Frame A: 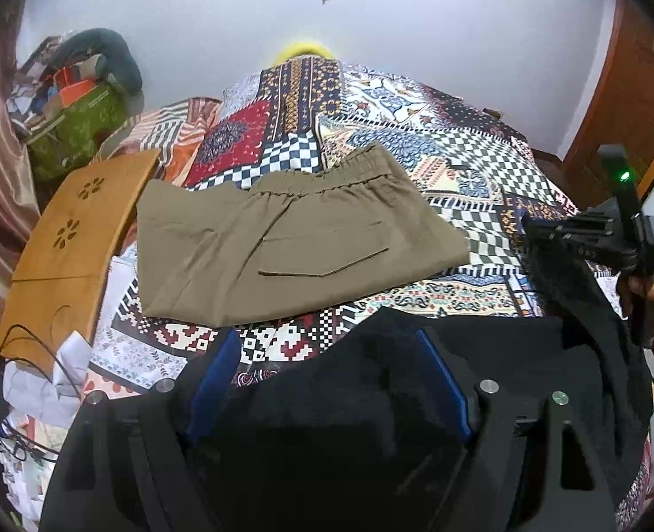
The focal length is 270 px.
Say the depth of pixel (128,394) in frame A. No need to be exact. 7 in.
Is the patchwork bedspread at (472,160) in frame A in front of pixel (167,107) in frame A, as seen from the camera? Yes.
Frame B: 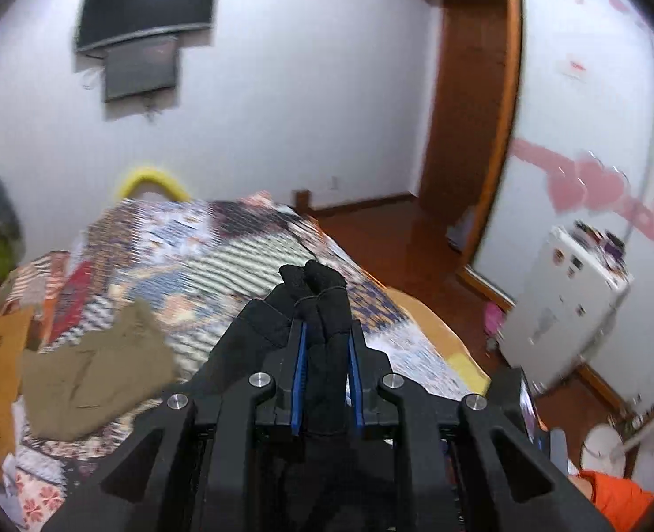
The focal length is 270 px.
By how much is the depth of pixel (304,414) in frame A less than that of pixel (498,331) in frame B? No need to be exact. 33 in.
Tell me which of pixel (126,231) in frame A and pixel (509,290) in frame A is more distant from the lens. Pixel (126,231) in frame A.
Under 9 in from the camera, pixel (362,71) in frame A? No.
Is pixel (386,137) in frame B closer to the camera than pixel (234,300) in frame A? No.
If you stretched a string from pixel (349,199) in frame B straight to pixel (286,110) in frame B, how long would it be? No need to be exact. 34 in.
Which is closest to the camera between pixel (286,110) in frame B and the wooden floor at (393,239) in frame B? Pixel (286,110) in frame B.
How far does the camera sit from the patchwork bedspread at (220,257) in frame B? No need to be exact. 21 in.
